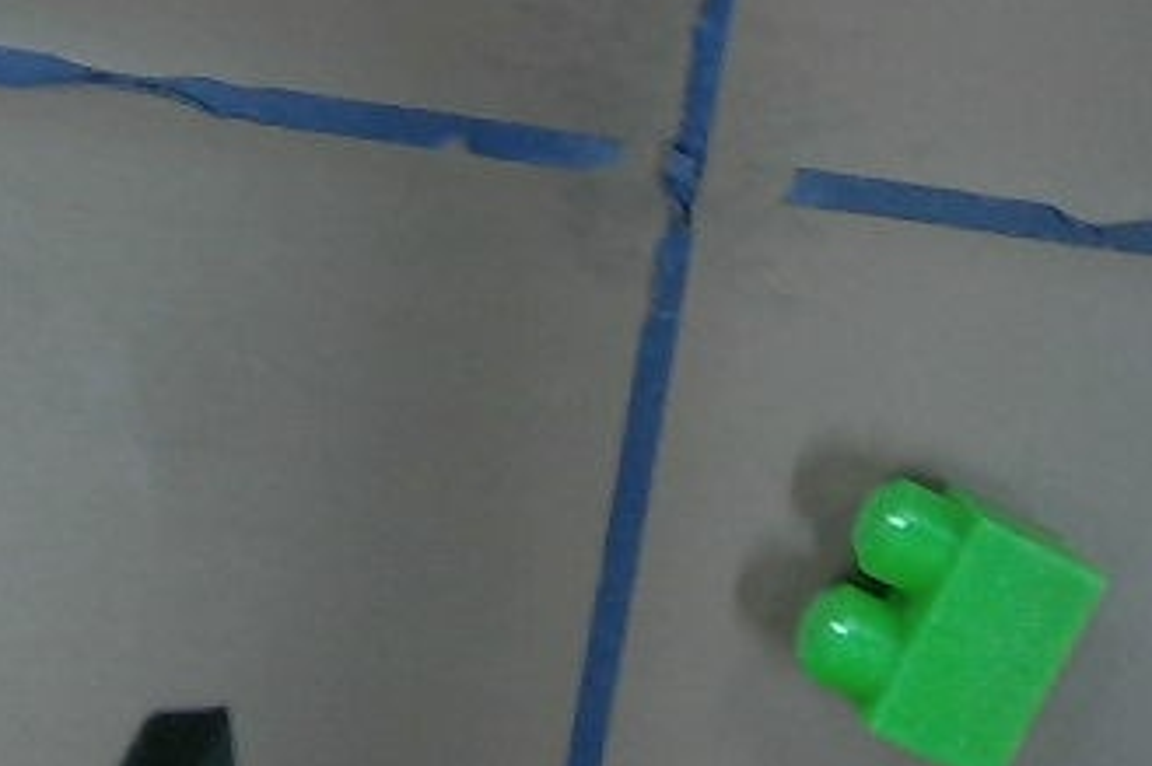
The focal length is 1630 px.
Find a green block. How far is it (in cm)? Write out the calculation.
Position in the image: (950, 659)
Opposite edges: (883, 737), (1002, 515)
Size in the image = sqrt((1002 - 883)^2 + (737 - 515)^2) = 252 px
Physical size: about 6.4 cm
Depth = focal length * physical size / size in the image = 1630 * 6.4 / 252 = 41.4 cm
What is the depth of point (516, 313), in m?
0.430
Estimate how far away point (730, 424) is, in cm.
43.6
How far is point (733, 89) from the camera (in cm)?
42.9
